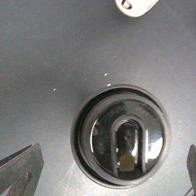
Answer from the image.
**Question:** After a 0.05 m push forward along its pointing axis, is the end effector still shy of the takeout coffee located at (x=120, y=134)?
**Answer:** No

